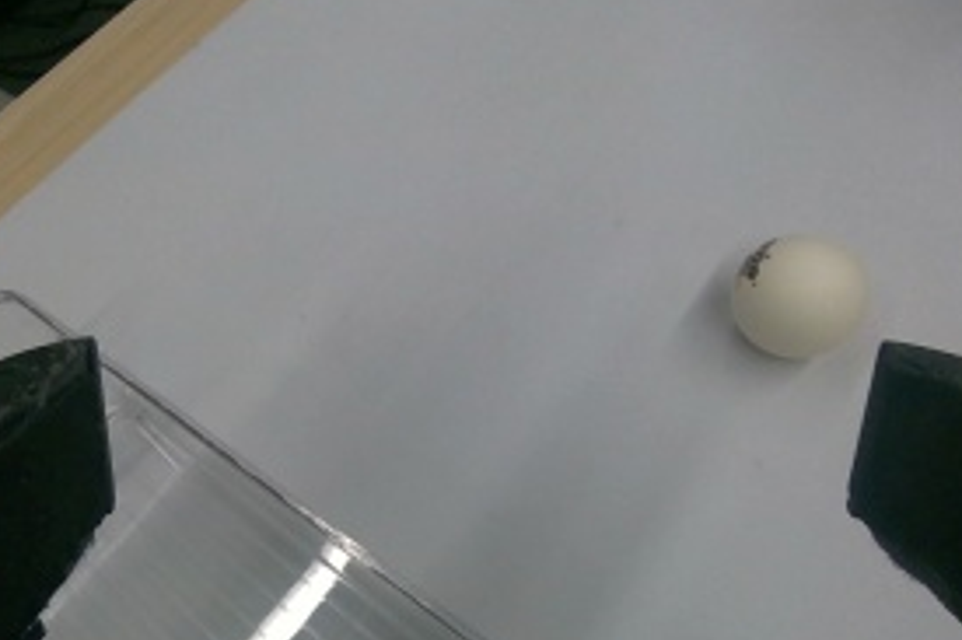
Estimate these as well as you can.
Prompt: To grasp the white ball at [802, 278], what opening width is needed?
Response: 4.0 centimeters

